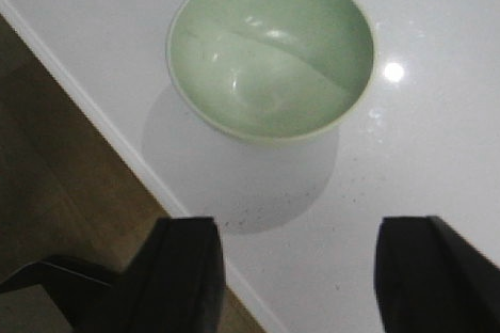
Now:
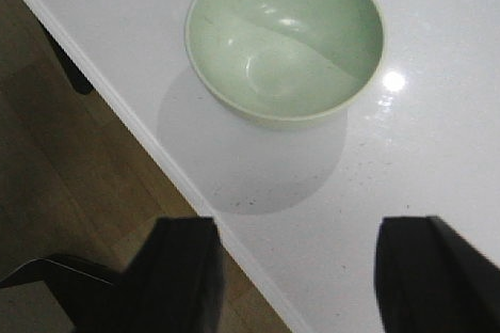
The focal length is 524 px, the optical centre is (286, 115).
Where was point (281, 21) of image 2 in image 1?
[269, 34]
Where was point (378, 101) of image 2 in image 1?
[372, 114]
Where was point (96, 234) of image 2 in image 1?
[94, 235]
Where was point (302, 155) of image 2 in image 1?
[292, 172]
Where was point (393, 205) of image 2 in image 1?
hidden
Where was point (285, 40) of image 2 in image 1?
[273, 52]
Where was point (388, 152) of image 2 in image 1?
[381, 167]
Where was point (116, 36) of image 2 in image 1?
[99, 51]
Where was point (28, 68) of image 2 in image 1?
[22, 68]
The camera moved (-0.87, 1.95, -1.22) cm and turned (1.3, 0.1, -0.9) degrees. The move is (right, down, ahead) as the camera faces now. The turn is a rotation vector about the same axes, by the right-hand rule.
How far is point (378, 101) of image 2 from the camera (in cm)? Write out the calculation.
Same point in image 1: (372, 114)
Lens distortion: small
Without the rotation = (372, 114) rotated by (-1.3, -0.1, 0.9) degrees = (371, 127)
Parallax in y = 127 - 101 = 26 px
Pixels from centre = 127 - 115 = 12 px
Depth = (focal length * move down - pixels from centre * move ahead) / parallax = (524 * 1.95 - 12 * (-1.22)) / 26 = (1021.8 - (-14.64)) / 26 = 1036.44 / 26 = 39.9 cm
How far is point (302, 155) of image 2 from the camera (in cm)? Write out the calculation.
Same point in image 1: (292, 172)
Lens distortion: small
Without the rotation = (292, 172) rotated by (-1.3, -0.1, 0.9) degrees = (290, 184)
Parallax in y = 184 - 155 = 29 px
Pixels from centre = 184 - 115 = 69 px
Depth = (focal length * move down - pixels from centre * move ahead) / parallax = (524 * 1.95 - 69 * (-1.22)) / 29 = (1021.8 - (-84.18)) / 29 = 1105.98 / 29 = 38.1 cm
